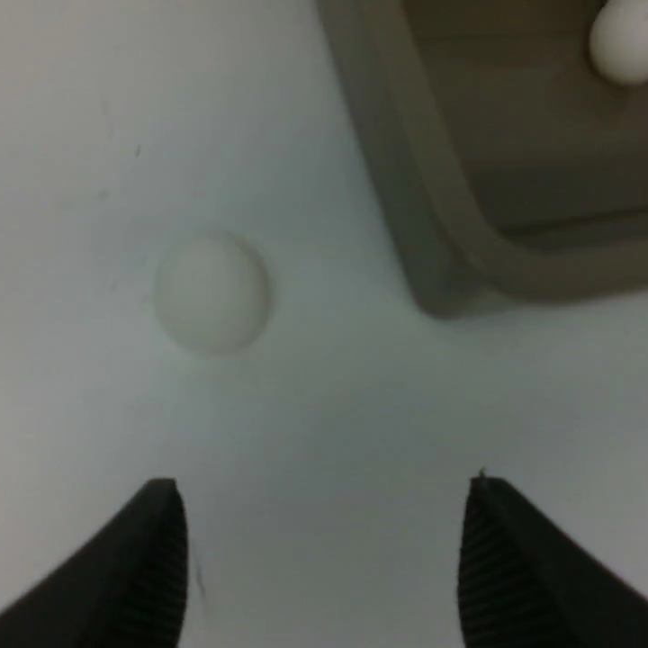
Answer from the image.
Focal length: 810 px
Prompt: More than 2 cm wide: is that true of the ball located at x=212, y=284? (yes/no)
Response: yes

